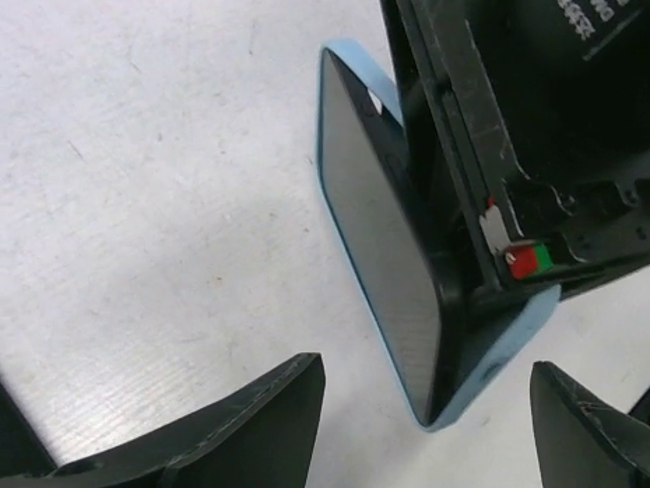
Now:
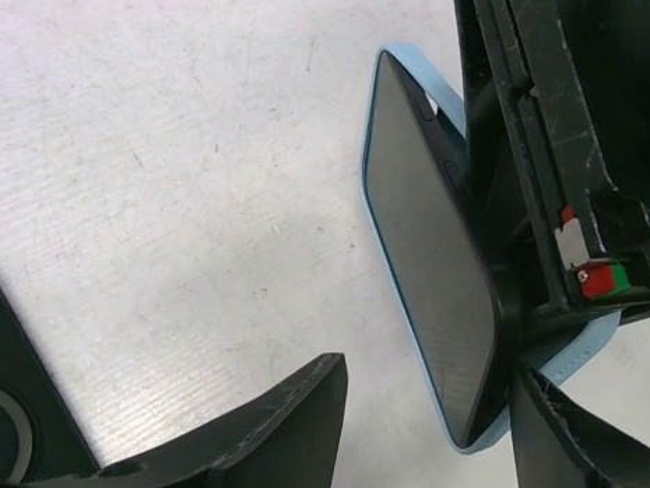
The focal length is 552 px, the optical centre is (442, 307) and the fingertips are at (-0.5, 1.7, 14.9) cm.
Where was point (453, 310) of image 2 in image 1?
[406, 293]
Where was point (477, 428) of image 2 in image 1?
[436, 407]
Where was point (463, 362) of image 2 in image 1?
[418, 344]
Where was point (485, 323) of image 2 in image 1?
[431, 307]
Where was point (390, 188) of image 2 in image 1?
[341, 176]
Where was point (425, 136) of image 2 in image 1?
[367, 131]
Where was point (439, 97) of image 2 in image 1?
[380, 91]
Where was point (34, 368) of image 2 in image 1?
out of view
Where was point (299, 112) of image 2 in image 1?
[244, 96]
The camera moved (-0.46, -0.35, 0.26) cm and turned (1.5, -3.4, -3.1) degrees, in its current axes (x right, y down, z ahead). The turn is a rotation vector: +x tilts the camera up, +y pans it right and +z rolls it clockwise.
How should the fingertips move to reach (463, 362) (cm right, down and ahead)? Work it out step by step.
In image 1: (418, 344)
Lens distortion: small
Corrected for the turn = (418, 344) rotated by (-1.5, 3.4, 3.1) degrees = (448, 358)
Disparity in x = 448 − 463 = -15 px
Pixels from centre = 448 − 442 = 6 px
Depth = (focal length × move right − pixels from centre × move ahead) ÷ disparity = (552 × (-0.46) − 6 × 0.26) ÷ (-15) = (-253.92 − 1.56) ÷ (-15) = -255.48 ÷ (-15) = 17.0 cm
Right of the camera = (x − centre x) × depth ÷ focal length = (463 − 442) × 17.0 ÷ 552 = 0.6 cm
Down from the camera = (y − centre y) × depth ÷ focal length = (362 − 307) × 17.0 ÷ 552 = 1.7 cm
Offset = (right, down, depth) − fingertips = (0.6, 1.7, 17.0) − (-0.5, 1.7, 14.9) = (1.1, 0.0, 2.1) cm
Between the fingers? maybe
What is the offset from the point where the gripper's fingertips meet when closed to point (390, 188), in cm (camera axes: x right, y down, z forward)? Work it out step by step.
In image 1: (341, 176)
Lens distortion: too large to triangulate
Depth by eye ≈ 21.6 cm
Right of the camera = (x − centre x) × depth ÷ focal length = (390 − 442) × 21.6 ÷ 552 = -2.0 cm
Down from the camera = (y − centre y) × depth ÷ focal length = (188 − 307) × 21.6 ÷ 552 = -4.7 cm
Offset = (right, down, depth) − fingertips = (-2.0, -4.7, 21.6) − (-0.5, 1.7, 14.9) = (-1.5, -6.4, 6.7) cm
Between the fingers? no
